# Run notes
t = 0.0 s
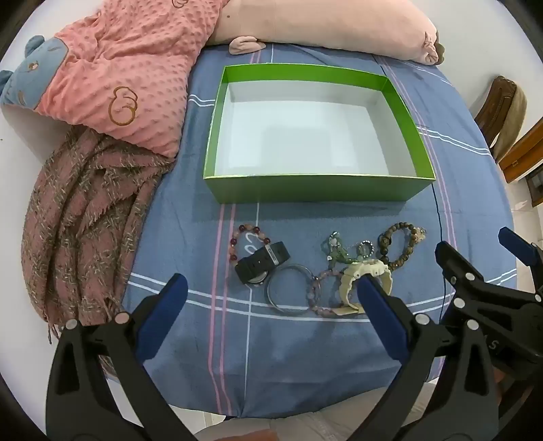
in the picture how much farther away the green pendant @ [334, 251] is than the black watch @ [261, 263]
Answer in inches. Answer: 2.2 inches
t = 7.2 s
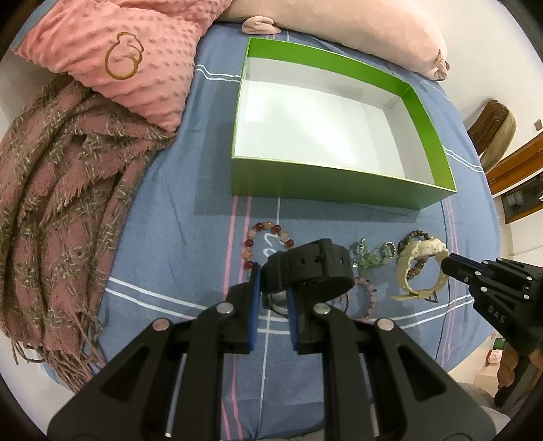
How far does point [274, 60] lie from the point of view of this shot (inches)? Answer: 9.4 inches
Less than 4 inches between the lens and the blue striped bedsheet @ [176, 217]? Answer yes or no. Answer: No
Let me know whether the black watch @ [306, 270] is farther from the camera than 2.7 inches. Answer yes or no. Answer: Yes
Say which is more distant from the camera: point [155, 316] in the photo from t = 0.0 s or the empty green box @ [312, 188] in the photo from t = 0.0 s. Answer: The empty green box @ [312, 188] in the photo from t = 0.0 s
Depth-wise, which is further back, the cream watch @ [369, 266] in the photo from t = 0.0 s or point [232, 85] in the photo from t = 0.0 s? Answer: Point [232, 85] in the photo from t = 0.0 s
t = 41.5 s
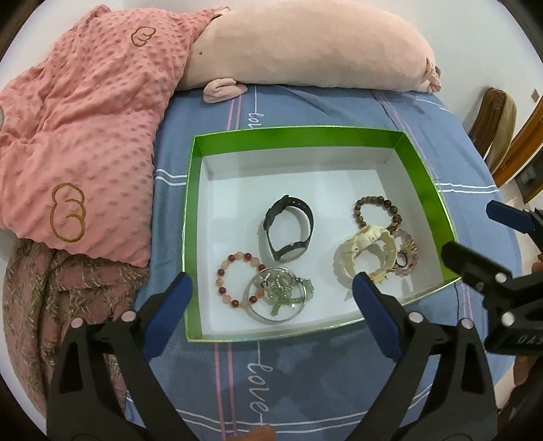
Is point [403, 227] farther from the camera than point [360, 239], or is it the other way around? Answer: Point [403, 227]
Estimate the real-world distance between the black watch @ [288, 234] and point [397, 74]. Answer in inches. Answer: 16.9 inches
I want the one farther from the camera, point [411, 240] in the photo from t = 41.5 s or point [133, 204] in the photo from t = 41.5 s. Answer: Point [411, 240] in the photo from t = 41.5 s
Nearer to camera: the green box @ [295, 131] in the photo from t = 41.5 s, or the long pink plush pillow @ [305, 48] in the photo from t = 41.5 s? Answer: The green box
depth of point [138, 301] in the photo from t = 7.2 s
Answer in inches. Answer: 6.5 inches
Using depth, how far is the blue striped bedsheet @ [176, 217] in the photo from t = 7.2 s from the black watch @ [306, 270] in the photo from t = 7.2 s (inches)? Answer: 6.1 inches
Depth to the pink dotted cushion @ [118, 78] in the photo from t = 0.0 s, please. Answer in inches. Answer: 7.0 inches
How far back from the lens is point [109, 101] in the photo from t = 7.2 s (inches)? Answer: 5.8 inches
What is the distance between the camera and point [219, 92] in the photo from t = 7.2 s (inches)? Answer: 9.9 inches
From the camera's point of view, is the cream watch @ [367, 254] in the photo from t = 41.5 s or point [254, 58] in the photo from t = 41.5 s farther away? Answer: Point [254, 58] in the photo from t = 41.5 s
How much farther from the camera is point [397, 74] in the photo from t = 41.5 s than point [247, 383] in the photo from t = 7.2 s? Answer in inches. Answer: 6.2 inches
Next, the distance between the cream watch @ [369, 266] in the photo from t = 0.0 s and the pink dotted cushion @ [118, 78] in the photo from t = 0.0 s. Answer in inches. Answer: 15.5 inches
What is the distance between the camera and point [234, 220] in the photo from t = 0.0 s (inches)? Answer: 10.3 inches
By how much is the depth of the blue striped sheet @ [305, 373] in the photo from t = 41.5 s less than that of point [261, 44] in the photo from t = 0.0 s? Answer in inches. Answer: 8.1 inches
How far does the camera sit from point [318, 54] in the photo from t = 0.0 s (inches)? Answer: 14.6 inches
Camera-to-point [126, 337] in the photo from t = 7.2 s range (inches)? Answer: 5.9 inches
